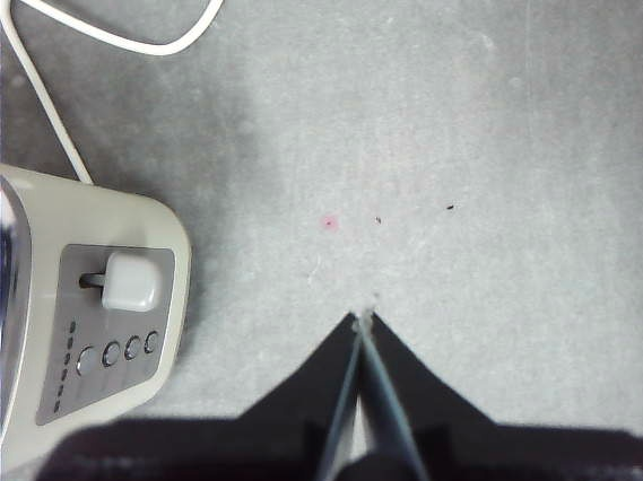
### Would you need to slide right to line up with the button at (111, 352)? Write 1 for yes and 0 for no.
0

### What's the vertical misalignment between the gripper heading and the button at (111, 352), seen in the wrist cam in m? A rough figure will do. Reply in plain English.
0.09 m down.

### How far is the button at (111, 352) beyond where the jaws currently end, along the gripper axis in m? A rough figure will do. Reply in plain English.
Close to 0.11 m.

